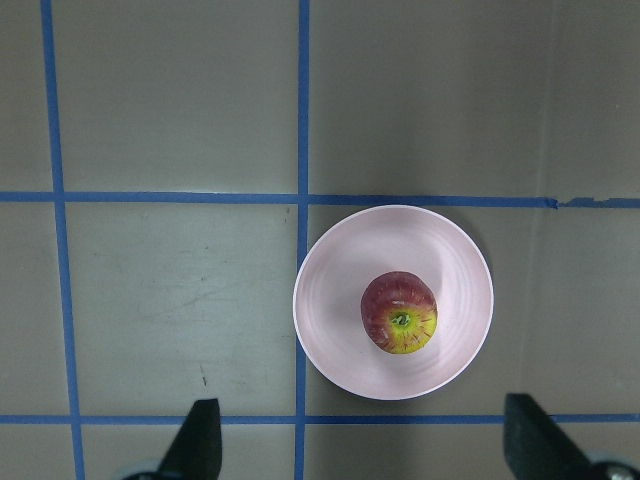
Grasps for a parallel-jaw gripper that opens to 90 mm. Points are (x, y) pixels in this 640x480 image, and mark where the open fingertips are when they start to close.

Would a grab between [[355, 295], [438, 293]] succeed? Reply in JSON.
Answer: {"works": true}

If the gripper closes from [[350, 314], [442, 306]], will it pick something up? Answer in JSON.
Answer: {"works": true}

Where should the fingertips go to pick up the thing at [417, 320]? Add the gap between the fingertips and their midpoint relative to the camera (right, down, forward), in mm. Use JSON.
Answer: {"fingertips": [[356, 332], [438, 286]], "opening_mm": 90, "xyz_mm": [70, 67, 443]}

